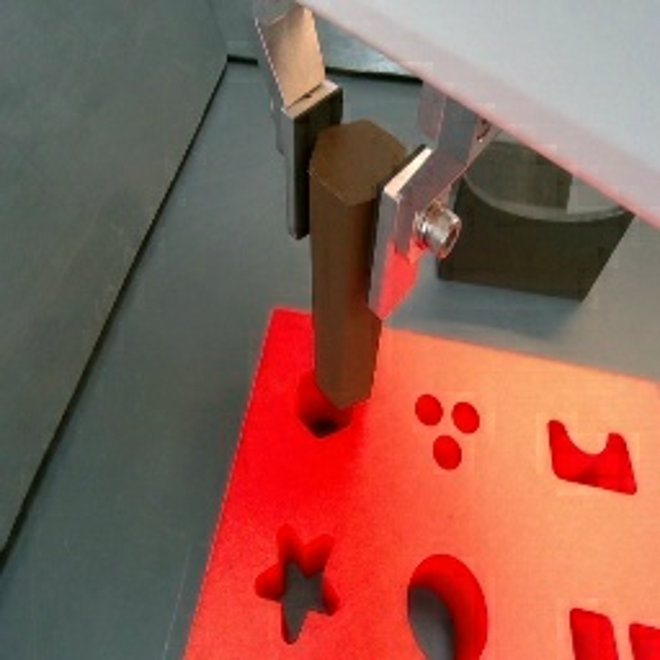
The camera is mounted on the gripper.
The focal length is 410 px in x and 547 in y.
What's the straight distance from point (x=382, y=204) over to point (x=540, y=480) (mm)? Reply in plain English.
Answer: I get 153 mm.
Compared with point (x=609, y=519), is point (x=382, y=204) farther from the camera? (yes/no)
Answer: no
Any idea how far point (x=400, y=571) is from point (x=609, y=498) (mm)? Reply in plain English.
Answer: 111 mm
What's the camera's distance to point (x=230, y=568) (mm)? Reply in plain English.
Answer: Approximately 183 mm.
